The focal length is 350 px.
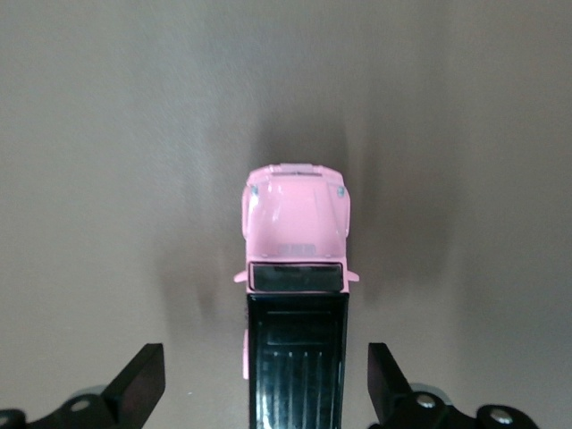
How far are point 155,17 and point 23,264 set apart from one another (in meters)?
0.15

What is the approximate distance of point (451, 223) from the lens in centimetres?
18.9

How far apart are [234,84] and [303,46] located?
0.04 metres

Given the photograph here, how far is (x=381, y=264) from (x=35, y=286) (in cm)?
19.3

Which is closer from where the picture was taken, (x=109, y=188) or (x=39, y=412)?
(x=109, y=188)

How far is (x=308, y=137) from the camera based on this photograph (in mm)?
178

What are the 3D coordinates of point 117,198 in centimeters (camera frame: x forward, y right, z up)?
(18.2, -9.1, 1.0)

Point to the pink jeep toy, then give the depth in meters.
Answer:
[296,287], 0.144 meters

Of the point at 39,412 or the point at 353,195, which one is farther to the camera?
the point at 39,412

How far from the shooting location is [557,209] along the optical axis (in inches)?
7.44

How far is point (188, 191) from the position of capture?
182mm

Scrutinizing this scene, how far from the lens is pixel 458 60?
172mm

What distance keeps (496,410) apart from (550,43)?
175 mm

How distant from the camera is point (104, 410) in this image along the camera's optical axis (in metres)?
0.10

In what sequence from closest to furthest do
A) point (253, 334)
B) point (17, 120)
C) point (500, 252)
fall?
1. point (253, 334)
2. point (17, 120)
3. point (500, 252)

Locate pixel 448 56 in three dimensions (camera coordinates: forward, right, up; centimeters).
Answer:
(17.2, 8.0, 8.1)

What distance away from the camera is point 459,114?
0.583 feet

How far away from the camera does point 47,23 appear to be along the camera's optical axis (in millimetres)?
165
